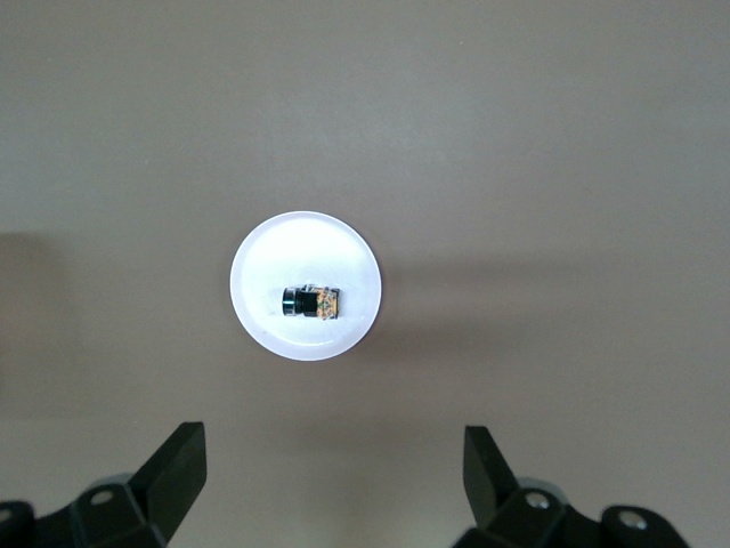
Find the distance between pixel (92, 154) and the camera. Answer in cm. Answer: 53.5 cm.
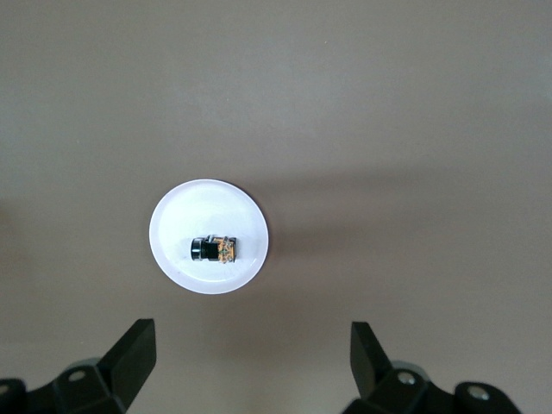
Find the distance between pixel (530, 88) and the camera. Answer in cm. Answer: 46.1 cm.
